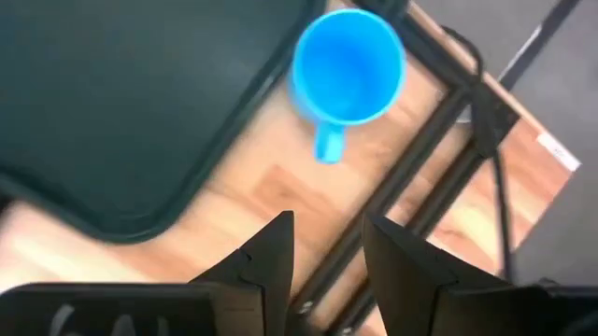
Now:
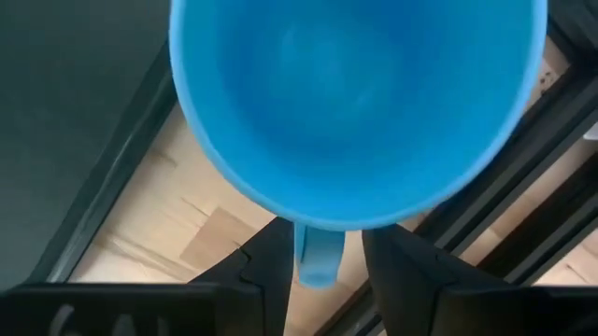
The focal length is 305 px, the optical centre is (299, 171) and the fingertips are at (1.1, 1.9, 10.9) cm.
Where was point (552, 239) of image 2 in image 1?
[452, 179]
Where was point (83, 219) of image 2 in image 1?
[196, 175]
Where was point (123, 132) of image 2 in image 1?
[230, 118]
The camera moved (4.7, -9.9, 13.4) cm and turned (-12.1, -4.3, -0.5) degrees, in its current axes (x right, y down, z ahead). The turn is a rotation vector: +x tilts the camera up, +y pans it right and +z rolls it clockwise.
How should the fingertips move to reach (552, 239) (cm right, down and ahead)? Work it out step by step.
In image 1: (452, 179)
Lens distortion: small
Corrected for the turn = (452, 179) rotated by (12.1, 4.3, 0.5) degrees = (485, 114)
Parallax in y = 114 - 239 = -125 px
Pixels from centre = 114 - 171 = -57 px
Depth = (focal length * move down - pixels from centre * move ahead) / parallax = (305 * (-9.9) - (-57) * 13.4) / (-125) = (-3019.5 - (-763.8)) / (-125) = -2255.7 / (-125) = 18.0 cm
Right of the camera ≈ 15.1 cm
Down from the camera ≈ 4.1 cm
Offset = (right, down, depth) - fingertips = (15.1, 4.1, 18.0) - (1.1, 1.9, 10.9) = (14.0, 2.2, 7.1) cm
Between the fingers? no
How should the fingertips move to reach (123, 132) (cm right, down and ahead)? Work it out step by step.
In image 1: (230, 118)
Lens distortion: small
Corrected for the turn = (230, 118) rotated by (12.1, 4.3, 0.5) degrees = (251, 49)
Parallax in x = 251 - 123 = 128 px
Pixels from centre = 251 - 299 = -48 px
Depth = (focal length * move right - pixels from centre * move ahead) / parallax = (305 * 4.7 - (-48) * 13.4) / 128 = (1433.5 - (-643.2)) / 128 = 2076.7 / 128 = 16.2 cm
Right of the camera = (x - centre x) * depth / focal length = (123 - 299) * 16.2 / 305 = -9.3 cm
Down from the camera = (y - centre y) * depth / focal length = (132 - 171) * 16.2 / 305 = -2.1 cm
Offset = (right, down, depth) - fingertips = (-9.3, -2.1, 16.2) - (1.1, 1.9, 10.9) = (-10.4, -4.0, 5.3) cm
Between the fingers? no
